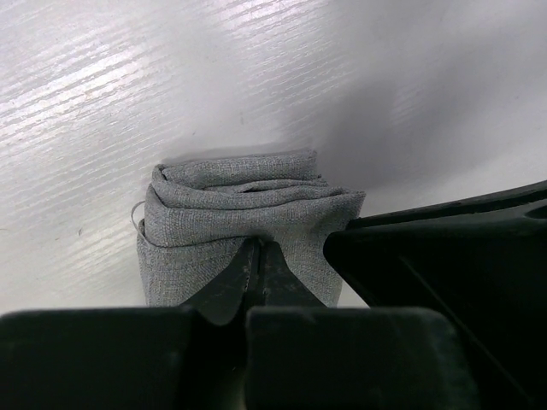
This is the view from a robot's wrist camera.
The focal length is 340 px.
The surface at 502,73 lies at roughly 6.2 inches from the camera.
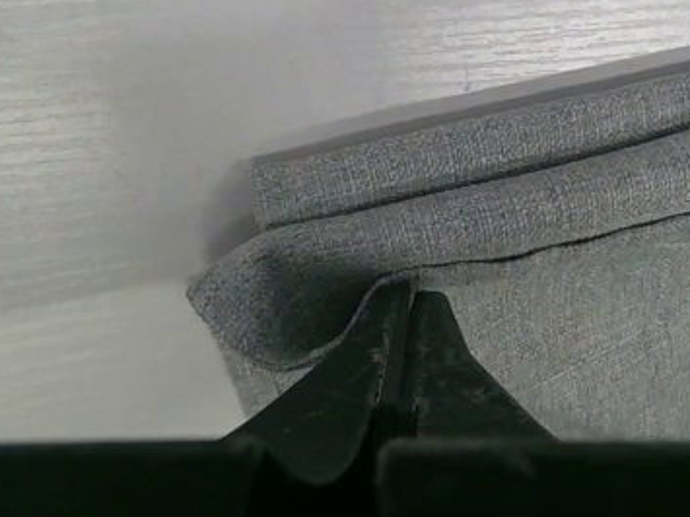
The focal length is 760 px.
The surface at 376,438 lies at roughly 3.1 inches from the camera.
